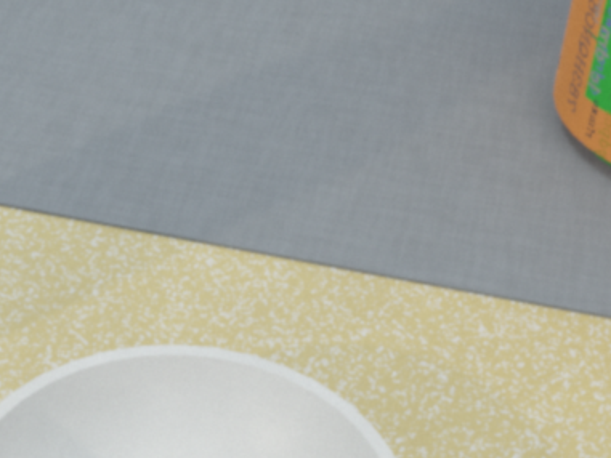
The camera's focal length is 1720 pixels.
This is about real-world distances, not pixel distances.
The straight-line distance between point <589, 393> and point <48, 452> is 128 millimeters.
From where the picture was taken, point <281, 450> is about 359 millimeters away.
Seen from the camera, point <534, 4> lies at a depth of 533 millimeters.
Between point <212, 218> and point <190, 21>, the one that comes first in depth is point <212, 218>.
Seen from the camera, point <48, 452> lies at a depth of 351 millimeters.
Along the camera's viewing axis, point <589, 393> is 399 millimeters out.
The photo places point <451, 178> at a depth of 458 millimeters.
